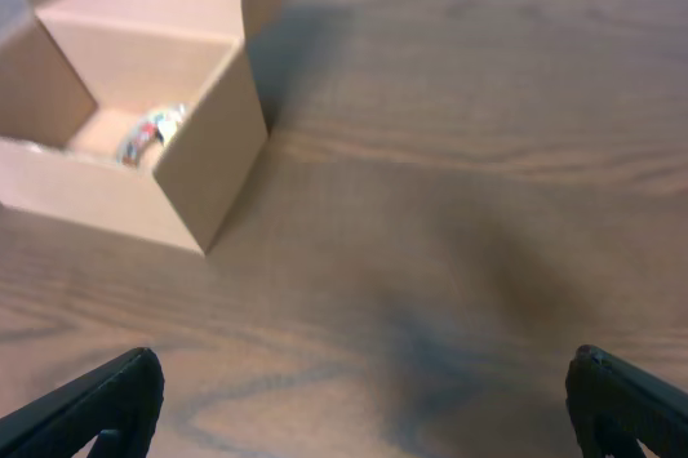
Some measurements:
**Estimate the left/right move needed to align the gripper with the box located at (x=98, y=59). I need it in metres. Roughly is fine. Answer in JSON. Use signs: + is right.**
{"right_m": -0.23}

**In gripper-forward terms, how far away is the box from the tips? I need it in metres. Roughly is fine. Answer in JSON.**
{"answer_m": 0.32}

